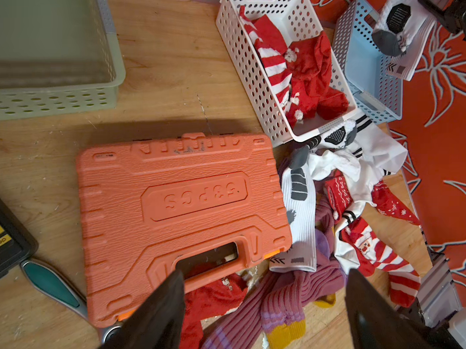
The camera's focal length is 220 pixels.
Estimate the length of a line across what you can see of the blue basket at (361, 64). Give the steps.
Actual size ≈ 31.5 cm
Edges: (347, 9), (388, 121)
Size in the image = sqrt((388 - 347)^2 + (121 - 9)^2) = 119 px
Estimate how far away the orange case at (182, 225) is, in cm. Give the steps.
Actual size ≈ 26.0 cm
Edges: (82, 239), (285, 211)
Size in the image = sqrt((285 - 82)^2 + (239 - 211)^2) = 205 px
Depth = focal length * actual size / size in the image = 220 * 26.0 / 205 = 27.9 cm
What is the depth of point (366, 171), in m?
0.498
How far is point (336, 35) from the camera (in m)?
0.626
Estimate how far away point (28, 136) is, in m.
0.271
